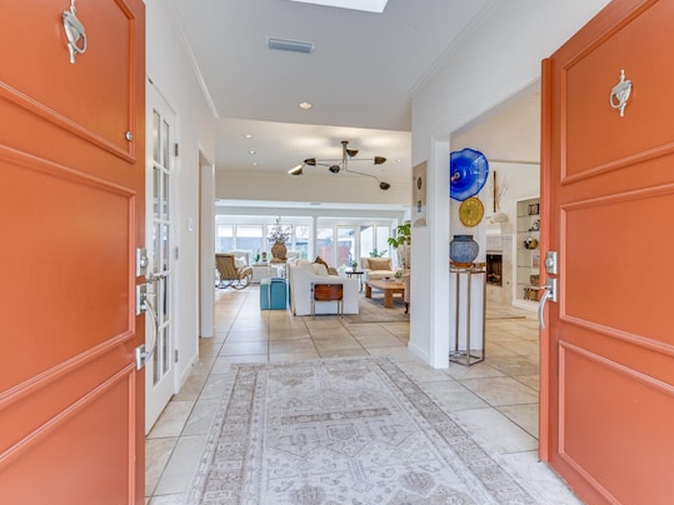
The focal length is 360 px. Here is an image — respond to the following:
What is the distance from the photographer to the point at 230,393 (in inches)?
105

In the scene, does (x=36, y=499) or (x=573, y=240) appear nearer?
(x=36, y=499)

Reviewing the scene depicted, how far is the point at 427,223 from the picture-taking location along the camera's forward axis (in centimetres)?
328

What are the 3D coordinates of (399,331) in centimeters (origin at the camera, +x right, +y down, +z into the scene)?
(81, 102, 461)

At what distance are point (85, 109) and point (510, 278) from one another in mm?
6749

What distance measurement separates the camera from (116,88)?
1128mm

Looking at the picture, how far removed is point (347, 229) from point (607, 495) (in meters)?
11.4

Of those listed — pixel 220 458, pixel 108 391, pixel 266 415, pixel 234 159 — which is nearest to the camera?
pixel 108 391

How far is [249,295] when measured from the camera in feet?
26.6

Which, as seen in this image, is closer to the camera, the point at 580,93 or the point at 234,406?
the point at 580,93

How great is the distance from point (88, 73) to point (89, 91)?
0.05 metres

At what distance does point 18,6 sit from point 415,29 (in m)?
2.42

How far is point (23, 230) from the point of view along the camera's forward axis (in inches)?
30.1

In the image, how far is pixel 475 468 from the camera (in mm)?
1761

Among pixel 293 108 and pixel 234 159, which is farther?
pixel 234 159

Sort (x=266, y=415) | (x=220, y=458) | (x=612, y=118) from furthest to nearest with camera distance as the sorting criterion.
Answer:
(x=266, y=415)
(x=220, y=458)
(x=612, y=118)

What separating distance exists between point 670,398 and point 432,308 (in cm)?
208

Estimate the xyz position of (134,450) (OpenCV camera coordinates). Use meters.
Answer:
(-0.72, 0.71, 1.28)

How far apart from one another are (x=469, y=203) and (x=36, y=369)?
3395 millimetres

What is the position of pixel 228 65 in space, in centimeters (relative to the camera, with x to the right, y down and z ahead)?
(-94, -161, 307)

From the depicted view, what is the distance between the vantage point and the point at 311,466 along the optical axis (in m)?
1.77

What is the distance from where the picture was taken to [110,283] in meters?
1.12

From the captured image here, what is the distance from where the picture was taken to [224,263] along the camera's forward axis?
9133mm
